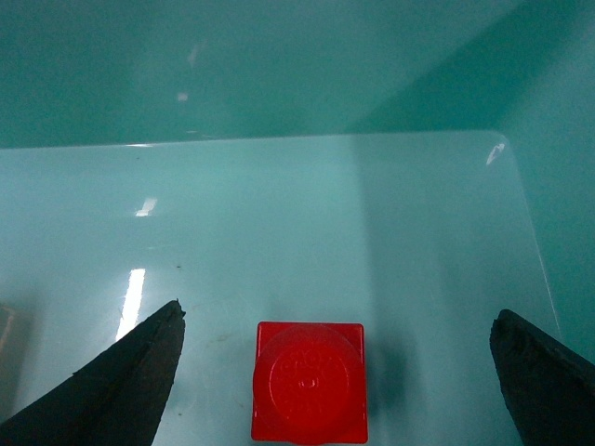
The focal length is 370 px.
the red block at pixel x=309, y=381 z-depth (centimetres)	10.8
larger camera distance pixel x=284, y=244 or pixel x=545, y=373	pixel x=284, y=244
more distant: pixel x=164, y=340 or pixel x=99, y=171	pixel x=99, y=171
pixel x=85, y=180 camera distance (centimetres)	16.6
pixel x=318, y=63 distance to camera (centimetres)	13.0
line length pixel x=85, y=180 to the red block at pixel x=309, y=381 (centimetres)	13.2
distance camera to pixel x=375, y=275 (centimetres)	14.9
